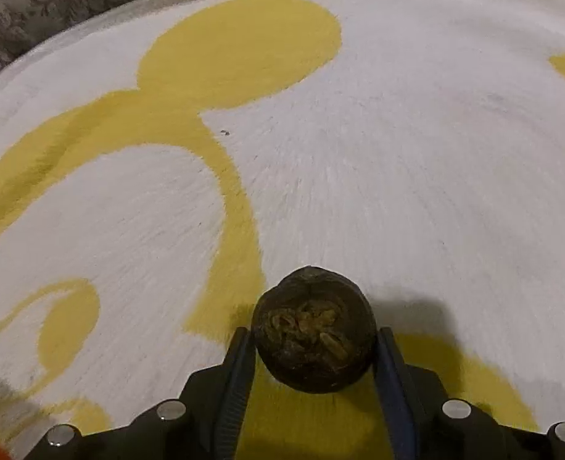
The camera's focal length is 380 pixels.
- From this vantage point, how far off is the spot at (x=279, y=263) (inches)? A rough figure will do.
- 6 in.
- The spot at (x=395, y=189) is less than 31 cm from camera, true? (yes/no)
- Yes.
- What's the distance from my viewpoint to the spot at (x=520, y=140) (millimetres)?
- 151 mm.
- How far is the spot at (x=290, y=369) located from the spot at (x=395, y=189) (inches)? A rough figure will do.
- 4 in.
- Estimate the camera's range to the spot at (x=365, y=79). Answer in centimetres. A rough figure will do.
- 19 cm.
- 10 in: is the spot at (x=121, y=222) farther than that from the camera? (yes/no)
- No.
